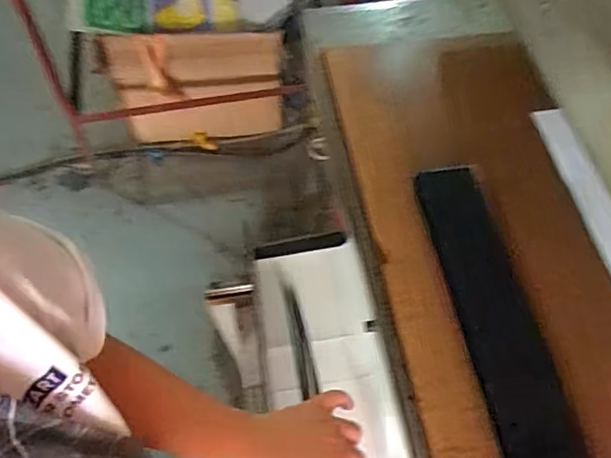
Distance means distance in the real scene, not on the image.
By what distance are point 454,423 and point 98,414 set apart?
325mm

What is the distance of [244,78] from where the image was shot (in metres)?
1.662

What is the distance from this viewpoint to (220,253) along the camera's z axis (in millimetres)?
1737

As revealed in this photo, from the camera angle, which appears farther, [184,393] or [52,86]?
[52,86]

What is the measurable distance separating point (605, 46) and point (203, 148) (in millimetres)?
1291

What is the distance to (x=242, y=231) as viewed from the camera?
5.678ft

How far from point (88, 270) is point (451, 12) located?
70.5 centimetres

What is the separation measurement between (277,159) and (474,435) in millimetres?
1445

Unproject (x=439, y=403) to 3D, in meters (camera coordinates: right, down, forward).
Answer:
(0.121, 0.158, 0.510)

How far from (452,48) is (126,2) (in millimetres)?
1150

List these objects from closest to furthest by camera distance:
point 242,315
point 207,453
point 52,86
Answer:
point 207,453, point 242,315, point 52,86

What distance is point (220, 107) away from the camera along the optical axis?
1.717 meters

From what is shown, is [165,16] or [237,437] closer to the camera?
[237,437]

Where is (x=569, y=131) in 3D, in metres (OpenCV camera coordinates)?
(0.335, -0.124, 0.714)

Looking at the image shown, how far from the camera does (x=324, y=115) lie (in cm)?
174.9

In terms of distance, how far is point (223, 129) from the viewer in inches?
70.64

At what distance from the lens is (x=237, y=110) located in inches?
68.03

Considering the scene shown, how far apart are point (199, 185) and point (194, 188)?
19mm

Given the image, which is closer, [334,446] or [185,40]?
[334,446]

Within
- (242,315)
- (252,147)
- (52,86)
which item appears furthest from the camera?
(252,147)

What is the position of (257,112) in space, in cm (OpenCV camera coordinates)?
(-15.1, -36.3, 175.3)

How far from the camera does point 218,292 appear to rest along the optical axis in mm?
917

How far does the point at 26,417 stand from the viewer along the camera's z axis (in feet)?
0.828
